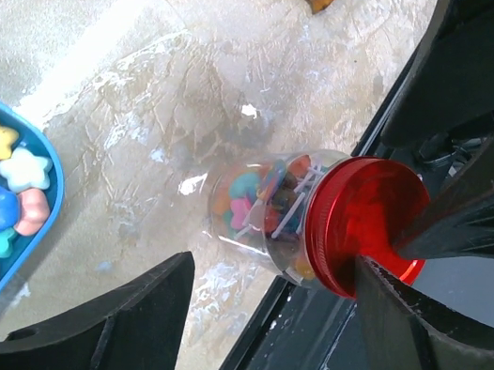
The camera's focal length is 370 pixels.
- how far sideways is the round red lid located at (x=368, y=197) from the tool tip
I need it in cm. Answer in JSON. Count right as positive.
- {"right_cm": 3.9}
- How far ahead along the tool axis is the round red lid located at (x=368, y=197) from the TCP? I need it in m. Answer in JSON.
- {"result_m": 0.021}
